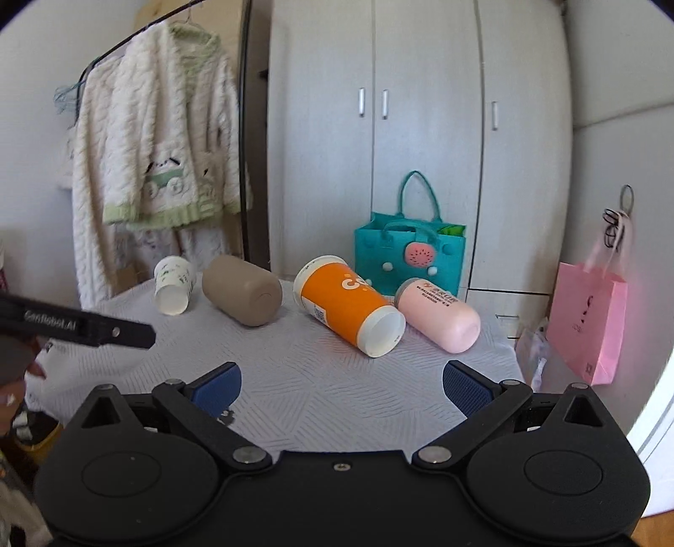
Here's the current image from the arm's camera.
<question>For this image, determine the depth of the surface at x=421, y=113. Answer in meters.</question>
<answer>Estimated at 0.842 meters.</answer>
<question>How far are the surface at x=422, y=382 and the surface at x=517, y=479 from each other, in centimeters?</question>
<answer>I get 27.2 centimeters.</answer>
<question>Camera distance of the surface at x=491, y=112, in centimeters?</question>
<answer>It's 79.7 centimeters away.</answer>
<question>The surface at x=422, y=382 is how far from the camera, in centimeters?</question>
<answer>30.6 centimeters.</answer>
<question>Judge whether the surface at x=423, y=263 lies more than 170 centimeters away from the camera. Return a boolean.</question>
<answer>False</answer>
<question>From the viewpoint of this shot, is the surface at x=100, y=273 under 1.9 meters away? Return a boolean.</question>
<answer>True</answer>
